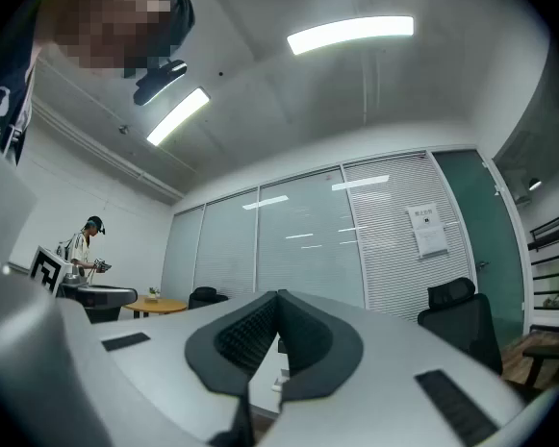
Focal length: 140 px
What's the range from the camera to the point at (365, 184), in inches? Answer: 54 in.
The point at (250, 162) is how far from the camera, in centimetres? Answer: 219 cm.
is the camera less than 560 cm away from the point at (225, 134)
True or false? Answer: True.
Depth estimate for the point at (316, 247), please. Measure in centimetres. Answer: 138 cm.
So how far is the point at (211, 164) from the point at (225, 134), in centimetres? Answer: 70 cm.
